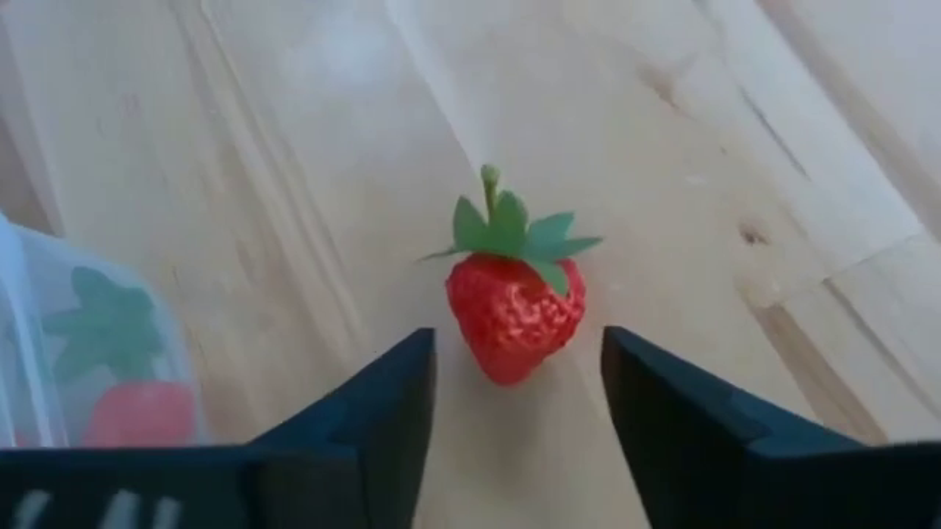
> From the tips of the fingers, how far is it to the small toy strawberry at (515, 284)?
Roughly 17 mm.
